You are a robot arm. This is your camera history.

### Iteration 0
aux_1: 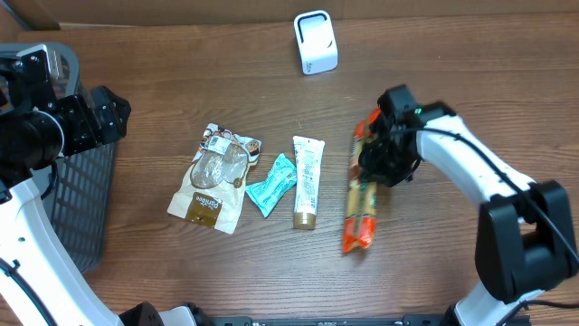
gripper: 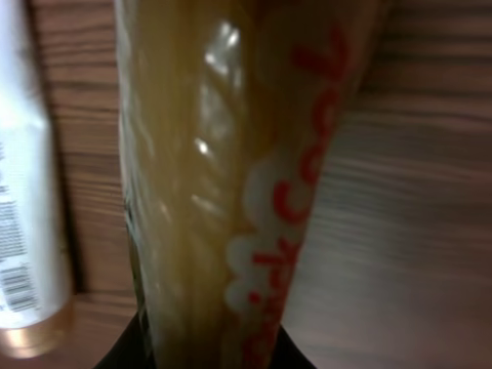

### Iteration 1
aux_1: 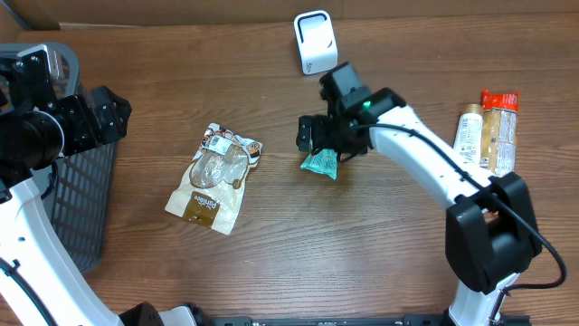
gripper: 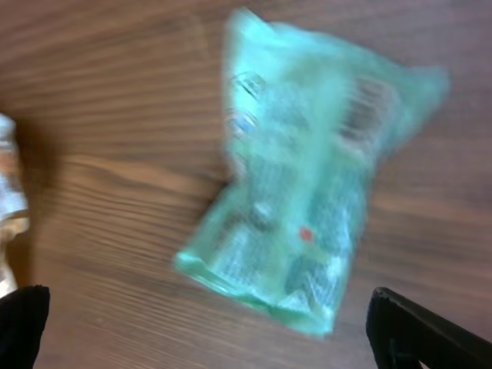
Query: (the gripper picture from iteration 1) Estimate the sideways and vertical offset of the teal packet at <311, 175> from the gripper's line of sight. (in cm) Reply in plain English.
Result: 4.9 cm right and 1.0 cm up to line up with the teal packet at <311, 175>.
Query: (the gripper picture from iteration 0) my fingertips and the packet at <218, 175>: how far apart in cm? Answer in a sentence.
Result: It measures 4.8 cm.
